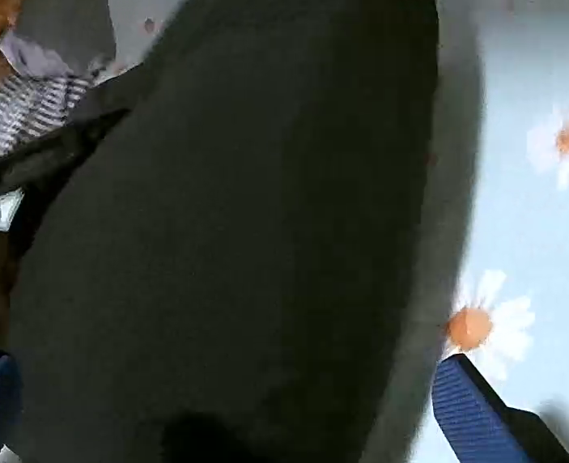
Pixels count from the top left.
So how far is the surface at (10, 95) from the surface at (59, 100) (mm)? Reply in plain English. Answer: The surface at (10, 95) and the surface at (59, 100) sit about 152 mm from each other.
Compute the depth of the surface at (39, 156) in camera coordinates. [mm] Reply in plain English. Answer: Along the camera's viewing axis, the surface at (39, 156) is 226 mm out.
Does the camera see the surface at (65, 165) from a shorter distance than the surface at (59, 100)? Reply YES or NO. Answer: YES
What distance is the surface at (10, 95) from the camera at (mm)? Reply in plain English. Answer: From the lens, the surface at (10, 95) is about 712 mm away.
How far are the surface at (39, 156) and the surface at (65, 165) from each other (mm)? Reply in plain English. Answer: Straight-line distance, the surface at (39, 156) to the surface at (65, 165): 15 mm.
